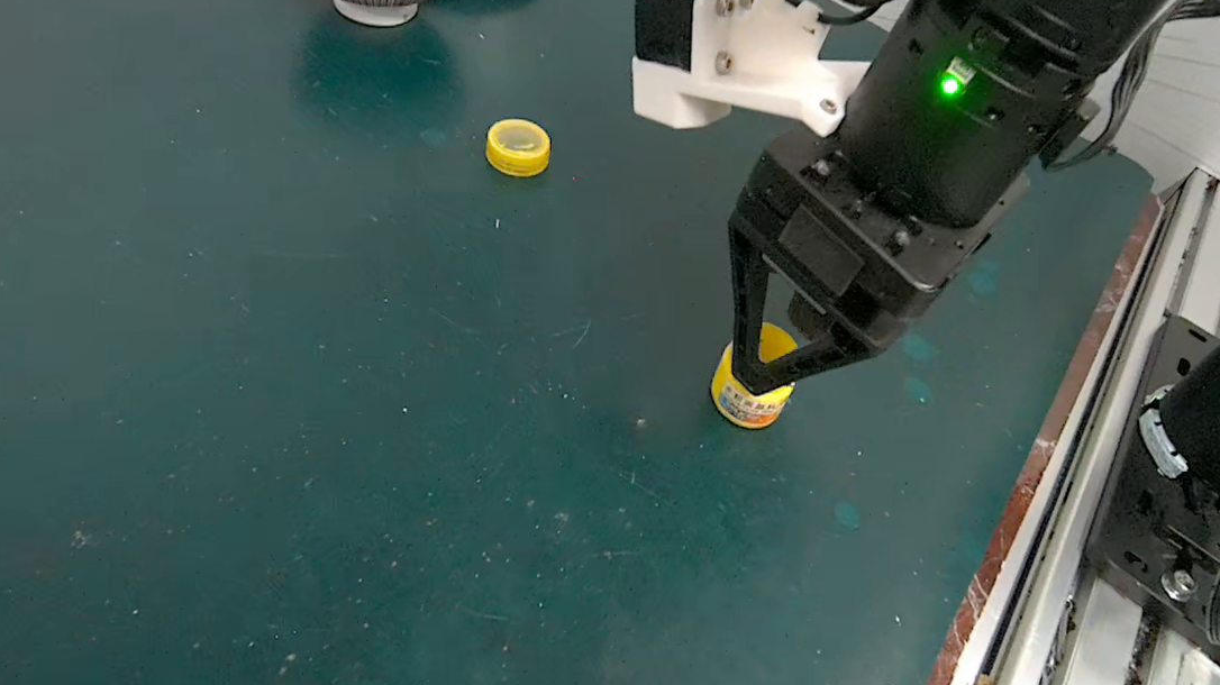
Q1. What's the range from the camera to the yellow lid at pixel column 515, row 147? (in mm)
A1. 402 mm

